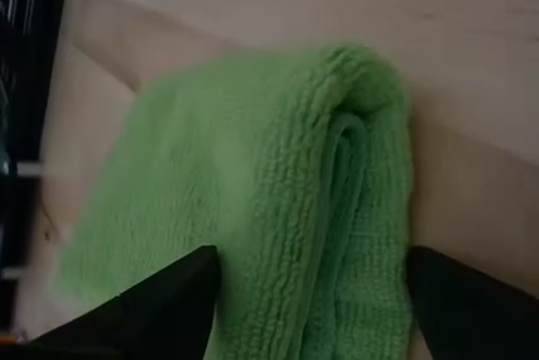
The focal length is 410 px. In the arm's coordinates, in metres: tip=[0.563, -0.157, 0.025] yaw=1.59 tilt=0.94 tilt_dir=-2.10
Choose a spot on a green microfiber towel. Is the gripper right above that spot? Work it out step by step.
Green microfiber towel: at (259, 167)
Spot straight below the gripper: (323, 268)
Gap right in the image ~ 0.000 m
Gap up in the image ~ 0.025 m
Image right, in the arm's axes = (cos(yaw), sin(yaw)) = (cos(1.59), sin(1.59)) = (-0.019, 1.000)
Image up, in the arm's axes = (-sin(yaw), cos(yaw)) = (-1.000, -0.019)
Move = gap right * image right + gap up * image up = 0.000 * (-0.019, 1.000) + 0.025 * (-1.000, -0.019) = (-0.025, 0.000) m
New position = tip + move = (0.563, -0.157) + (-0.025, 0.000) = (0.538, -0.157) m
Distance to move = sqrt((-0.025)**2 + 0.000**2) = 0.025 m
Lined up (within 0.02 m)? 0.025 >= 0.02, so no
